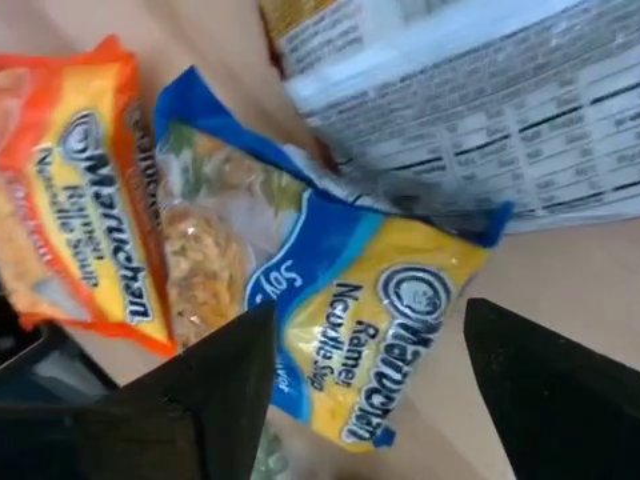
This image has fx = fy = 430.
The side offset from the fingertips to the blue-and-yellow packet at (x=354, y=332) works out to 3 mm to the left.
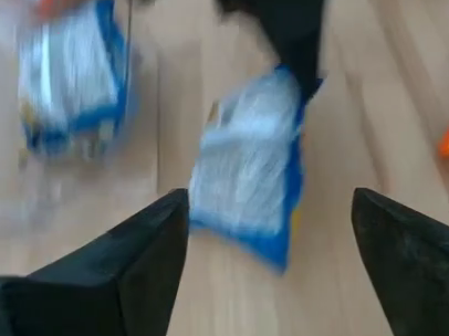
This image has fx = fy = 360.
The side offset from the fingertips to the packet at (x=250, y=168) works out to 5 mm to the left.
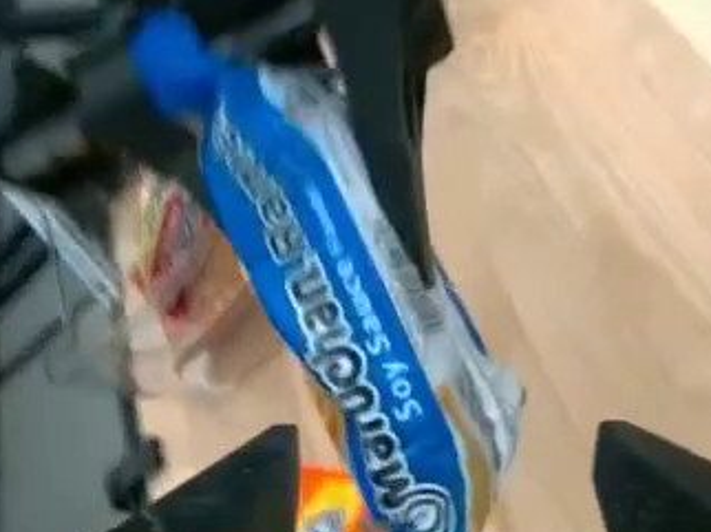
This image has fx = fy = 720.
The side offset from the fingertips to the packet at (x=354, y=371) works out to 15 mm to the left.
